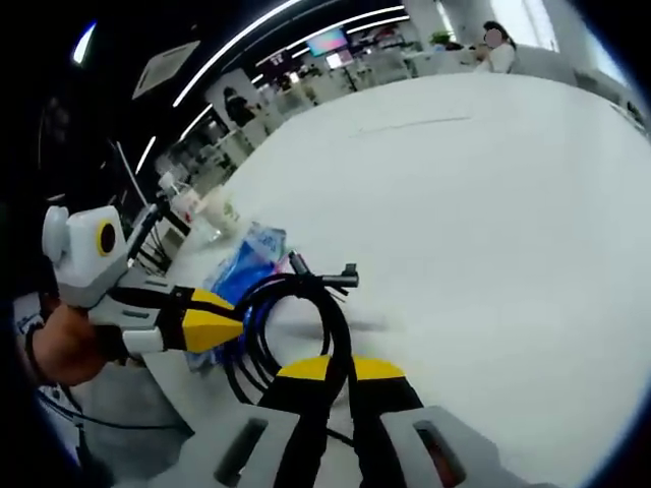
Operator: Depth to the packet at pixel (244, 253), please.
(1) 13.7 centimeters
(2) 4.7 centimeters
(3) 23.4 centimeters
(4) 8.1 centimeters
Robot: 3
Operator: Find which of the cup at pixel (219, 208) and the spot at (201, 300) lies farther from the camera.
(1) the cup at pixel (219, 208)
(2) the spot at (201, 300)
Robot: 1
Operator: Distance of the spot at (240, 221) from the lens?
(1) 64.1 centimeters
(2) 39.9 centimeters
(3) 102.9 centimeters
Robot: 2
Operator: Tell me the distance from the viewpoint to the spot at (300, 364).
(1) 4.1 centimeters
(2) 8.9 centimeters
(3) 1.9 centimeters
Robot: 2
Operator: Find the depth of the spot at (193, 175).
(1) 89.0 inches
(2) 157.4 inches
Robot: 2
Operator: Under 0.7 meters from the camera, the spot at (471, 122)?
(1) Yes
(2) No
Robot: 1
